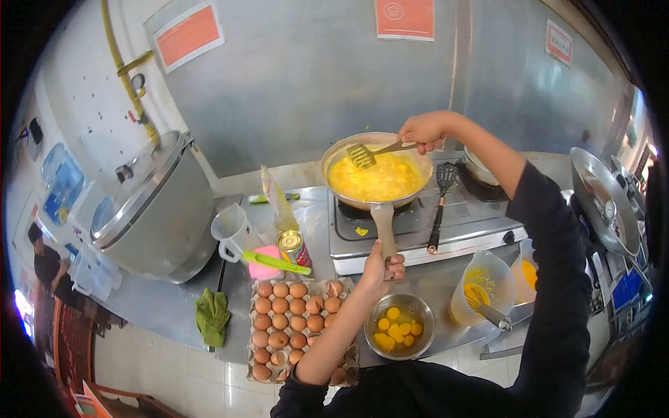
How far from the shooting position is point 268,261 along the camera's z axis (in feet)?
1.90

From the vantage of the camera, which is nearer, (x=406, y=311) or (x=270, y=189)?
(x=406, y=311)

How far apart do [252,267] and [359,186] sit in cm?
38.9

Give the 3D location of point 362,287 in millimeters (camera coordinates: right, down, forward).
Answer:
(44, 118, 331)

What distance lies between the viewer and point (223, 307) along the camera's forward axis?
0.56 meters

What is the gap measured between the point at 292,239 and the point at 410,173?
1.266 ft

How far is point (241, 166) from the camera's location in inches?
38.78

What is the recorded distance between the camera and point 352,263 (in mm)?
554

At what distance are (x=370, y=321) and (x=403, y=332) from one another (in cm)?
9.5

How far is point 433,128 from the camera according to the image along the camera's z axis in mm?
264

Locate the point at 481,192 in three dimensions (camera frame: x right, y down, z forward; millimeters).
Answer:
(491, -74, 591)

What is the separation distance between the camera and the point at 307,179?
998 millimetres

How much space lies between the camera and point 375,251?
0.37 metres

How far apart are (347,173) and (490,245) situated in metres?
0.51

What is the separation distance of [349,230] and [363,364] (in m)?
0.39

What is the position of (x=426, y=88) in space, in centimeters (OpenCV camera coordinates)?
(37.8, -52.2, 71.0)

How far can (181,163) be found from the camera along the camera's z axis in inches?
18.63

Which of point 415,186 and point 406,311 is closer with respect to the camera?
point 406,311

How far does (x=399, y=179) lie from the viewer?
0.59 m

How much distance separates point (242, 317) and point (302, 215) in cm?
42.3

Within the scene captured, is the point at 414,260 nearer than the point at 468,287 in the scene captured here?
No
